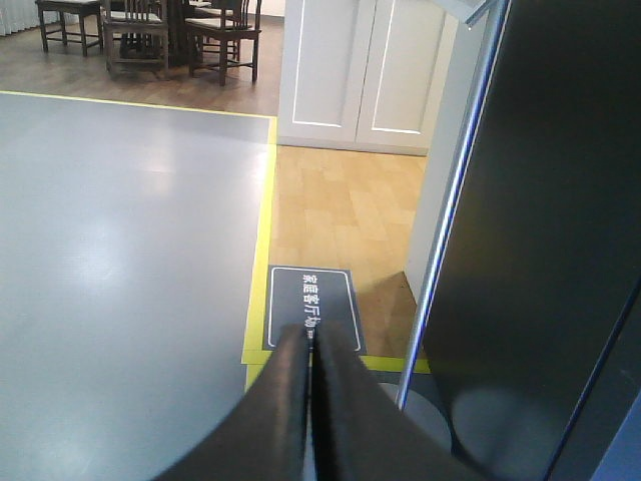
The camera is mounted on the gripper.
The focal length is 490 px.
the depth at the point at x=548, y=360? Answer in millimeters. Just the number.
814
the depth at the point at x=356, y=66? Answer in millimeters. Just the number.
2845
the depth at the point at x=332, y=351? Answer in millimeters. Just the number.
92
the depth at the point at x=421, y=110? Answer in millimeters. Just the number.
2974
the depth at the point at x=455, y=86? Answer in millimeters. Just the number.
1512
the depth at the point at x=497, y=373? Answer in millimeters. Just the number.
989
